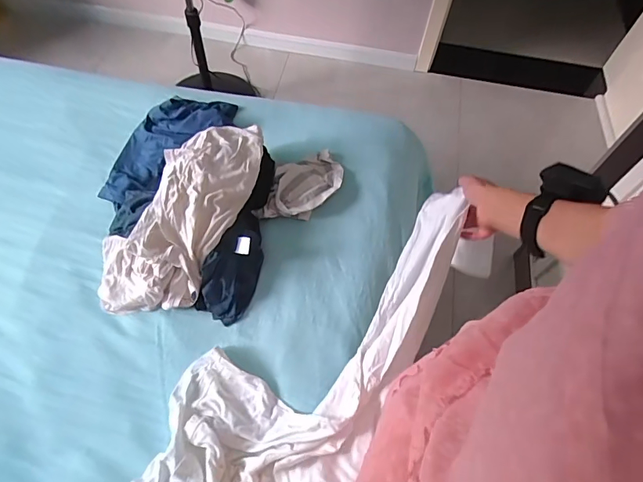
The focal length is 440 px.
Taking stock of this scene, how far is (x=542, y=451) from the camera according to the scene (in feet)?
0.475

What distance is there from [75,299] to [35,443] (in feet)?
0.772

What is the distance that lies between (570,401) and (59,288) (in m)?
0.853

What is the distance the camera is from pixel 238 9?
1737 mm

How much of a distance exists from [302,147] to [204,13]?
1.084 meters

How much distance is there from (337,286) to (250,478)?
345mm

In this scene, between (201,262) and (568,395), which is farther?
(201,262)

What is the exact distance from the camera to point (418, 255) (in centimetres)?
67.6

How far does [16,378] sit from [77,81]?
69.2 centimetres

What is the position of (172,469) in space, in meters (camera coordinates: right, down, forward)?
(-0.217, 0.334, 0.633)

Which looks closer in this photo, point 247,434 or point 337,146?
point 247,434

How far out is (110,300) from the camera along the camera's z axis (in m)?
0.759

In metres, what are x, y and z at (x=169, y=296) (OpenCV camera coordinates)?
(-0.266, 0.097, 0.760)

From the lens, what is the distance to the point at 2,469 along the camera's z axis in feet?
2.130

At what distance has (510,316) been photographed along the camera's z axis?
33.2cm

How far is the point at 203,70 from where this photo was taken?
61.16 inches

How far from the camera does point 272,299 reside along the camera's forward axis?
0.798 metres

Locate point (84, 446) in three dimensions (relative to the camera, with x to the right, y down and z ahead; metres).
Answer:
(-0.365, 0.316, 0.667)

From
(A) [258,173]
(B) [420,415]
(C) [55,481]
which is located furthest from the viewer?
(A) [258,173]

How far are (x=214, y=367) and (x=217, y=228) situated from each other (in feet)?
0.777

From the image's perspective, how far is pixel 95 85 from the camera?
1023mm

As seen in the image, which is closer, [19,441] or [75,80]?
[19,441]

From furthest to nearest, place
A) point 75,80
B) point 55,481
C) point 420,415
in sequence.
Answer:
point 75,80
point 55,481
point 420,415
